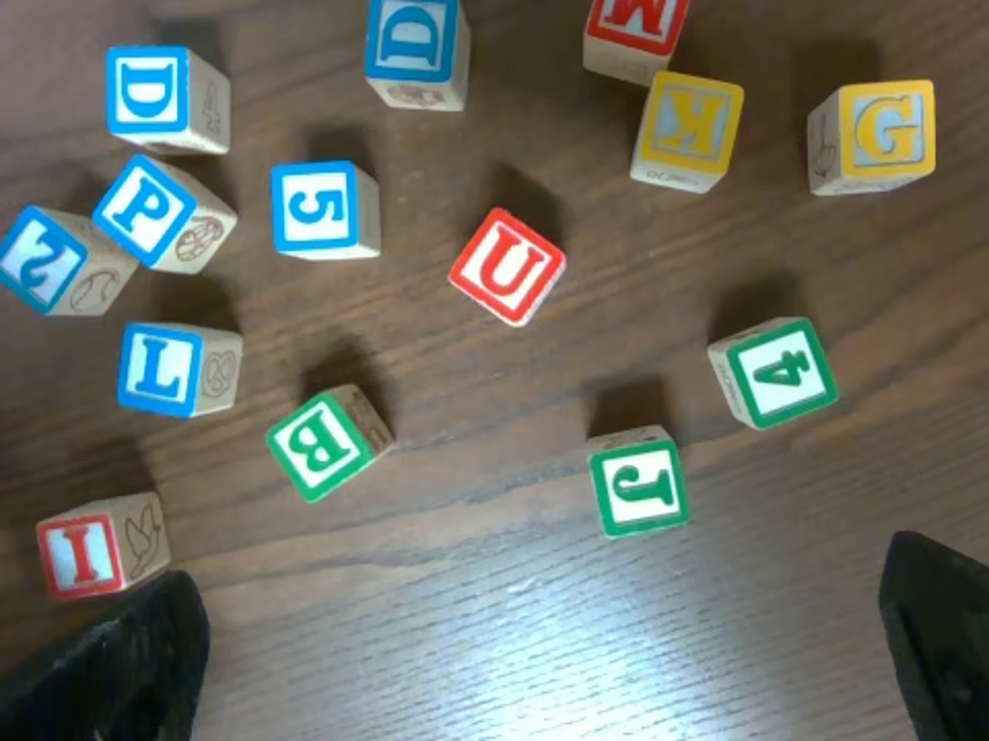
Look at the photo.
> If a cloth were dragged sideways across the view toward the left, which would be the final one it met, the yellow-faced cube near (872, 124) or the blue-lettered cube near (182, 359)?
the blue-lettered cube
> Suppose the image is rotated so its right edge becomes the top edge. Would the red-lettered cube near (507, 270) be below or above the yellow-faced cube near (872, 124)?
below
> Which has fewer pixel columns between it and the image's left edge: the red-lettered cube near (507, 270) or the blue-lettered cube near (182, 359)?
the blue-lettered cube
